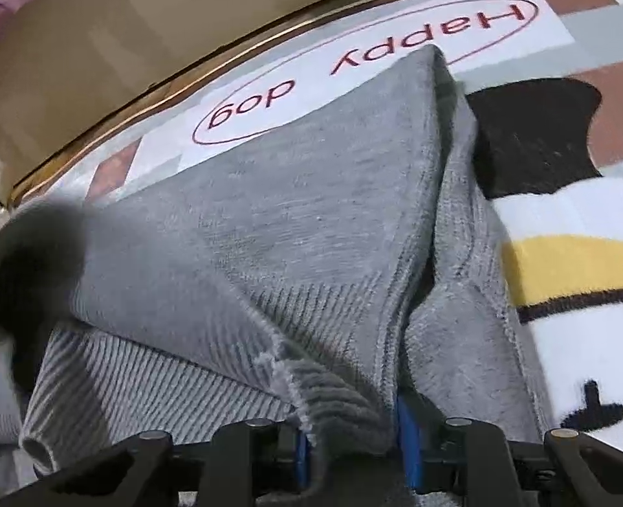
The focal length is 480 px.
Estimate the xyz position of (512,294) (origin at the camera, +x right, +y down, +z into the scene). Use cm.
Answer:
(7.6, 1.5, 17.1)

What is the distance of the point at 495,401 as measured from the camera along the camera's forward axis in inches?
4.73

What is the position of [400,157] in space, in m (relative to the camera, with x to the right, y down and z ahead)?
(0.039, -0.043, 0.206)

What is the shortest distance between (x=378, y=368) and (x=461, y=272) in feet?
0.137

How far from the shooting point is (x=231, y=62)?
17.06 inches

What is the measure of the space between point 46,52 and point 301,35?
1.009 ft

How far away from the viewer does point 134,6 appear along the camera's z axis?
423 mm

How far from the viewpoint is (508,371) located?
0.124 metres

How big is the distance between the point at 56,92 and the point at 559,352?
587mm

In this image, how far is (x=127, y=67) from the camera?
48.7 cm

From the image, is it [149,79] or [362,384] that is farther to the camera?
[149,79]

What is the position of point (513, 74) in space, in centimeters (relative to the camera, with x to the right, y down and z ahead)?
(11.1, -10.3, 24.0)

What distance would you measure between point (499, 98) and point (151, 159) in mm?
288

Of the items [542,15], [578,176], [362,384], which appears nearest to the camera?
[362,384]

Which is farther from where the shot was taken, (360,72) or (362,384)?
(360,72)

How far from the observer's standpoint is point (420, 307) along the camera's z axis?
143 millimetres

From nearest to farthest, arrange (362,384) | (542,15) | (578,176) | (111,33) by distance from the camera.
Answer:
(362,384) → (578,176) → (542,15) → (111,33)

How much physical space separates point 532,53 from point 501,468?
0.828ft

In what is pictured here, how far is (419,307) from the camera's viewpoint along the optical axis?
5.63 inches

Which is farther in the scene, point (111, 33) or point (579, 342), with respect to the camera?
point (111, 33)

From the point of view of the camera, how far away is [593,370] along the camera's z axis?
5.50 inches

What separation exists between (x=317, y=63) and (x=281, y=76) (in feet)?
0.108

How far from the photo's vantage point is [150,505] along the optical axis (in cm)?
7.0
